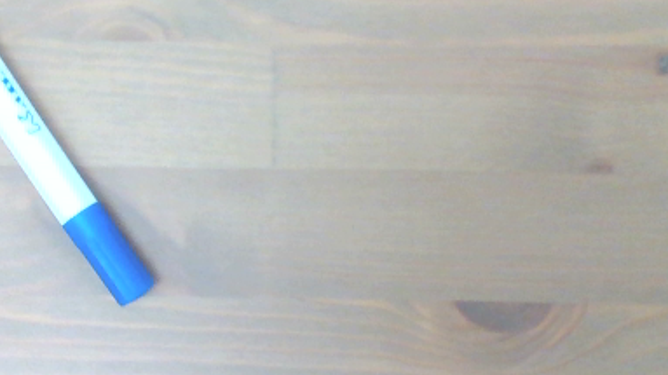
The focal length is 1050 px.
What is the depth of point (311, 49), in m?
0.381
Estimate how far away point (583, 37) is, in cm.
38.0
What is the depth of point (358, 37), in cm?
38.1
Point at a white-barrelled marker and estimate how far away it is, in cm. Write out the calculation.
Position in the image: (28, 138)
Opposite edges: (12, 153), (49, 127)
Size in pixels = √((49 − 12)² + (153 − 127)²) = 45 px
True size ≈ 1.5 cm
Distance from the camera = focal length × true size / size in pixels = 1050 × 1.5 / 45 = 35.0 cm
